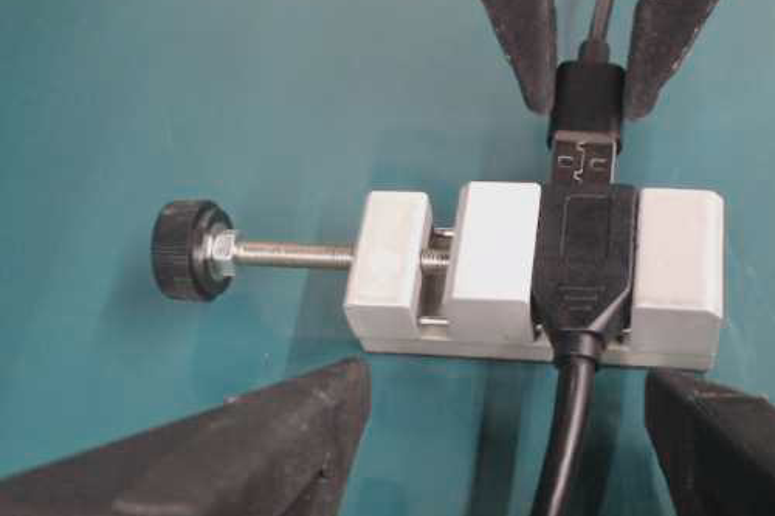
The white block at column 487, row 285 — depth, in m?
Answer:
0.169 m
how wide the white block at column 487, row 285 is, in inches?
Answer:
0.6 in
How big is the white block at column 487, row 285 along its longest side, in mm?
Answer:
29 mm
